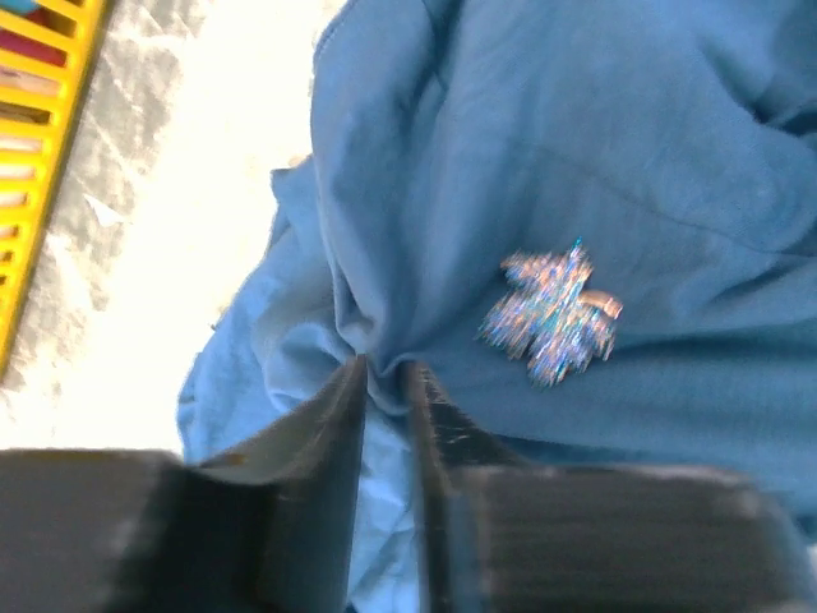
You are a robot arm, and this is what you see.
> Does the brooch @ (552,319) have to be pushed rightward to align with the gripper, assuming the gripper remains in place? Yes or no?
no
> Would the fingers be to the right of the blue cloth @ (487,128) in this picture? Yes or no?
no
> Which vertical direction in the frame gets the blue cloth @ (487,128) over to the brooch @ (552,319)?
down
